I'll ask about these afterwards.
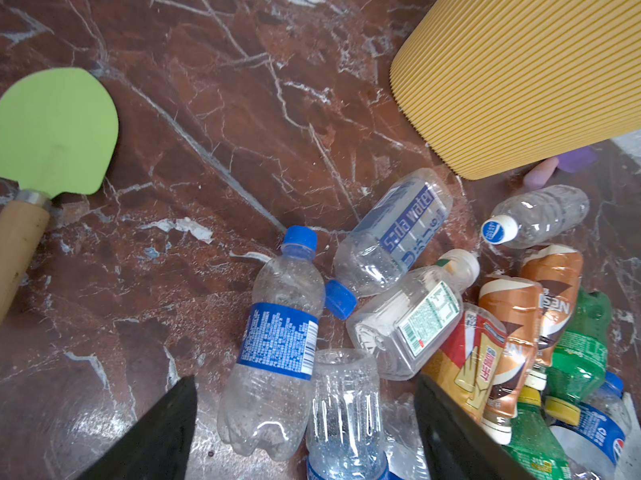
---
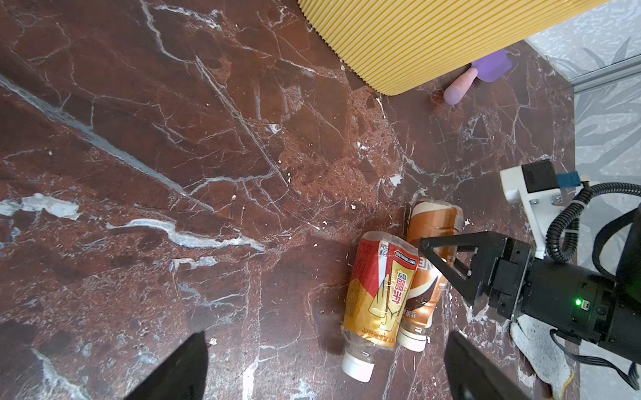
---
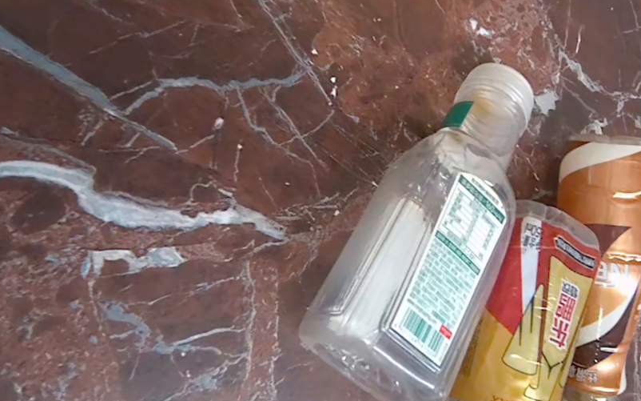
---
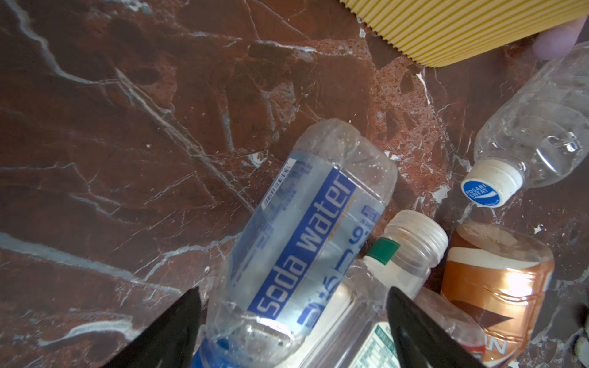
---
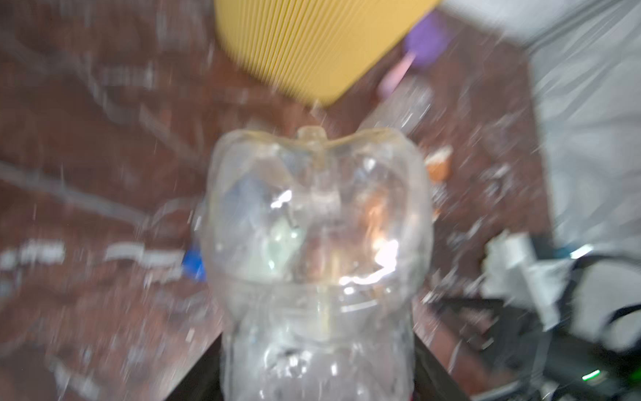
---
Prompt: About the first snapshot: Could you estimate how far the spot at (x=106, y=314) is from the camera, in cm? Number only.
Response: 19.3

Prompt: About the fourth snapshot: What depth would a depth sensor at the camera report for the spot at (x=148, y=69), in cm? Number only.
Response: 12.3

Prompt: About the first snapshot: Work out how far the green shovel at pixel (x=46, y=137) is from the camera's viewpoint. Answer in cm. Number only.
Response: 18.6

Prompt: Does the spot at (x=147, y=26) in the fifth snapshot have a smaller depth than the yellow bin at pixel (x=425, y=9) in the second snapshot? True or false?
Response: false

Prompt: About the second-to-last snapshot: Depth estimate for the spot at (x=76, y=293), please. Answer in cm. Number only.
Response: 12.4

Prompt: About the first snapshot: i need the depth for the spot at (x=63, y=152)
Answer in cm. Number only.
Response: 18.9

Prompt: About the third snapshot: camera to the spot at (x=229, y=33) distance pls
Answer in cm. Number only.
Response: 24.9

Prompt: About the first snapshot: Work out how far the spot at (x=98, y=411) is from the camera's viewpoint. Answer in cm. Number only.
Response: 18.3

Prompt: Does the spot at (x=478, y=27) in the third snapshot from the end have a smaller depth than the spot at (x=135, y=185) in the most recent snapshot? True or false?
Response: false

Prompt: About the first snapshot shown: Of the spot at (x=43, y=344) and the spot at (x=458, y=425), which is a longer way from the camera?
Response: spot at (x=43, y=344)

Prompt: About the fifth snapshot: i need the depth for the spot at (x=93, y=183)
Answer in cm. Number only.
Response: 24.4

